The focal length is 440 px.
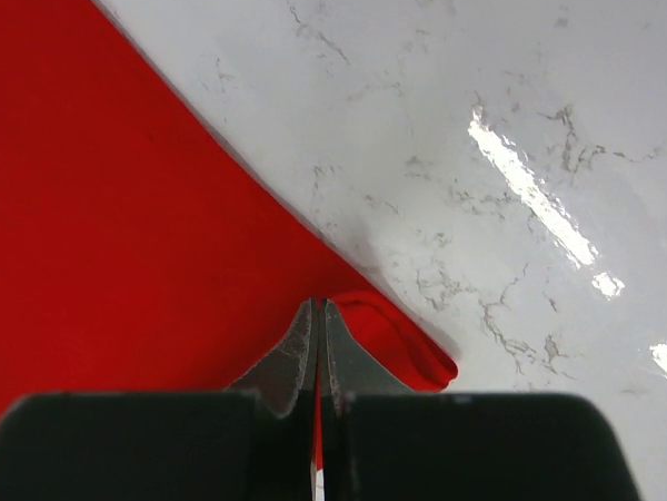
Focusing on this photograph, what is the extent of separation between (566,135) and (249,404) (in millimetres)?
164

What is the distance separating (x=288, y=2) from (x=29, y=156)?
0.480ft

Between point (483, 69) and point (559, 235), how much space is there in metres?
0.07

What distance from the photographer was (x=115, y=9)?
0.574 feet

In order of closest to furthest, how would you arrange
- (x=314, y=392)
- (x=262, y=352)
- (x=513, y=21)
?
(x=314, y=392) < (x=513, y=21) < (x=262, y=352)

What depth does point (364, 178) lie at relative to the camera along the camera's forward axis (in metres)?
0.18

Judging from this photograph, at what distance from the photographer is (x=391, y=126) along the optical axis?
0.17 metres

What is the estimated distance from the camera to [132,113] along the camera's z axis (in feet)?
0.62

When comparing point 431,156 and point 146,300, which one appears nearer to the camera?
point 431,156

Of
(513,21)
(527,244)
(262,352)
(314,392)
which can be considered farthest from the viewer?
(262,352)

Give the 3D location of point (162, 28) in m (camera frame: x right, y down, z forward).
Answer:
(-0.069, -0.090, 0.174)

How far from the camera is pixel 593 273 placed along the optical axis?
176 millimetres

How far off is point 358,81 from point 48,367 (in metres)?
0.24

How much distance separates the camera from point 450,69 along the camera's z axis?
15.9 centimetres

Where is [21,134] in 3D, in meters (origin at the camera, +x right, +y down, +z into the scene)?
(-0.149, -0.056, 0.203)

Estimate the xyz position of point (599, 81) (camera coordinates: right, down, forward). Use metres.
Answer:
(0.092, -0.058, 0.151)

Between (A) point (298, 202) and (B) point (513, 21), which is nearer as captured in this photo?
(B) point (513, 21)

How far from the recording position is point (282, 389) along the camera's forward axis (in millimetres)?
78

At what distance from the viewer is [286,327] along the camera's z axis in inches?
8.36

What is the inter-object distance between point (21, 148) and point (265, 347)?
0.504 ft

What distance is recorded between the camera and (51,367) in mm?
257

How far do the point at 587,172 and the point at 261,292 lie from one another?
0.14 meters

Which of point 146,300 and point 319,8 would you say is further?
point 146,300
